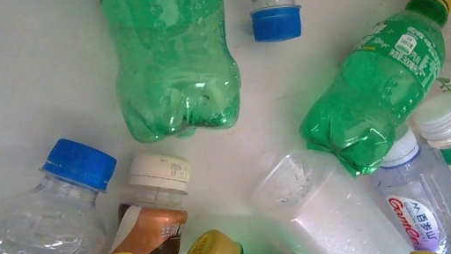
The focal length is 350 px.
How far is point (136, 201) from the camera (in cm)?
18.1
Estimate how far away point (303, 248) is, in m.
0.203
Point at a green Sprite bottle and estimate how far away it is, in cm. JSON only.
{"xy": [387, 76], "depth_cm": 21.5}
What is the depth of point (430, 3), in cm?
25.6
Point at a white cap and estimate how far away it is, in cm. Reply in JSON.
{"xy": [152, 170], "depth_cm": 18.1}
